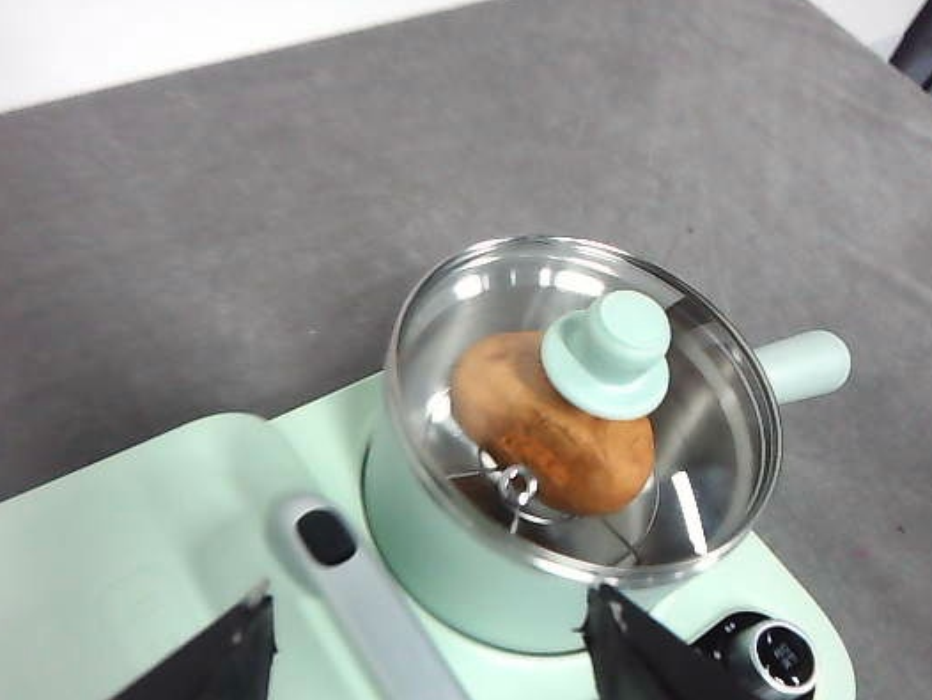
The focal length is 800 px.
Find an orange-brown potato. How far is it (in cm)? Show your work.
Position in the image: (590, 463)
Opposite edges: (464, 355), (637, 493)
Size in pixels = √((637 − 464)² + (493 − 355)²) = 221 px
Real size ≈ 8.9 cm
Distance = focal length × real size ÷ size in pixels = 800 × 8.9 ÷ 221 = 32.2 cm
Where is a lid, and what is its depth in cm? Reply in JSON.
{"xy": [555, 286], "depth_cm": 36.1}
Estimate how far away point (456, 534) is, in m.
0.287
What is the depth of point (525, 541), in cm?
27.9
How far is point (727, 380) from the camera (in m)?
0.342
